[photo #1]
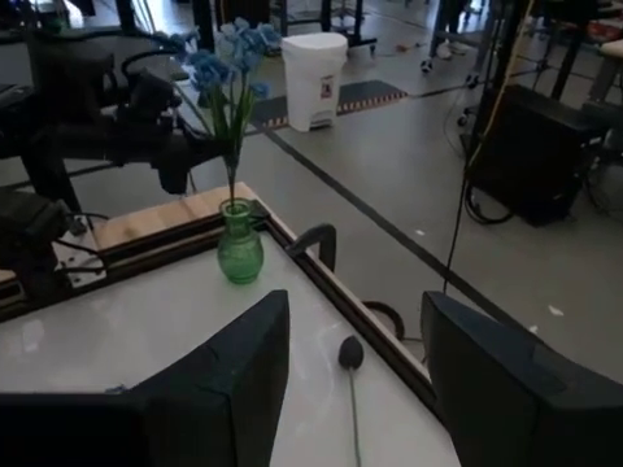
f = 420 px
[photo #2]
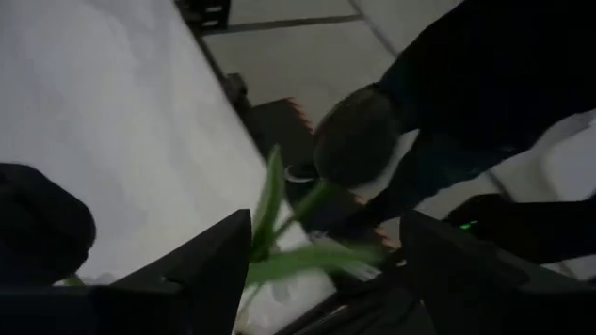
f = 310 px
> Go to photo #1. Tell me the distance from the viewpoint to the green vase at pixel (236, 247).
Roughly 0.64 m
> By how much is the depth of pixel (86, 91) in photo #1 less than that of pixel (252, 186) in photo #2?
0.11 m
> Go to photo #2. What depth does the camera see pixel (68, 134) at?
Roughly 0.49 m
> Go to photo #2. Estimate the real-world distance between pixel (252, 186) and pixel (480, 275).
Roughly 0.50 m
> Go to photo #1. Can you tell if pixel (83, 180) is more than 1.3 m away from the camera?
Yes
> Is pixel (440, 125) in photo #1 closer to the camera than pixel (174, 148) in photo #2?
No
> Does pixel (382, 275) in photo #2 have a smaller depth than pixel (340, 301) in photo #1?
Yes
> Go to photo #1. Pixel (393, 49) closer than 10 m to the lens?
Yes
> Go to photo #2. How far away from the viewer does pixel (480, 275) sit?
Roughly 0.07 m
